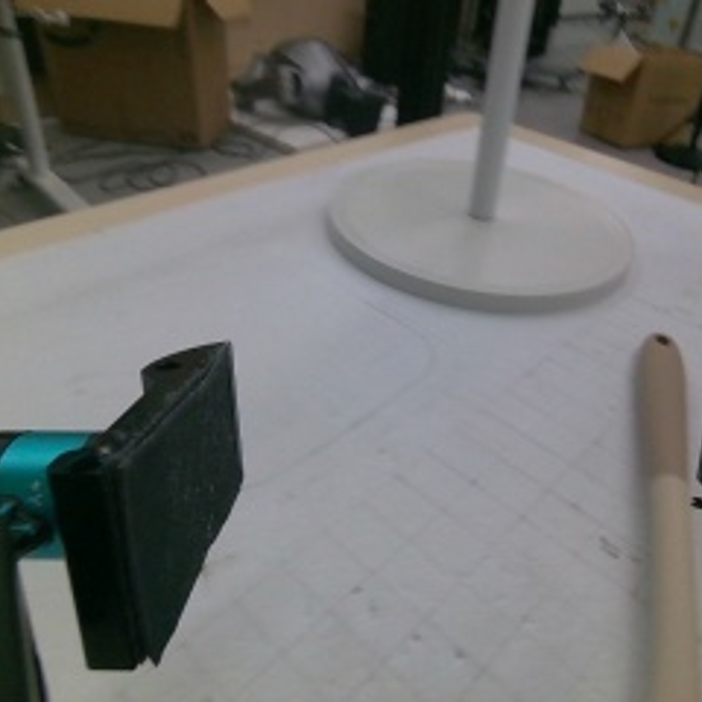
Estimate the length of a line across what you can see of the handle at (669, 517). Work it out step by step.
Physical size ≈ 1.6 cm
Opposite edges: (645, 518), (692, 517)
Size in pixels = √((692 - 645)² + (518 - 517)²) = 47 px
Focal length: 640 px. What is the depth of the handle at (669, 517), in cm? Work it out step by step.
Depth = focal length · physical size / size in pixels = 640 · 1.6 / 47 = 21.8 cm
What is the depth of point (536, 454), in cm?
26.9
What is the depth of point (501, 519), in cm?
24.0
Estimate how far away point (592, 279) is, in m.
0.376
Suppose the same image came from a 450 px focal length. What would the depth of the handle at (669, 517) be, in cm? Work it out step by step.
Depth = focal length · physical size / size in pixels = 450 · 1.6 / 47 = 15.3 cm
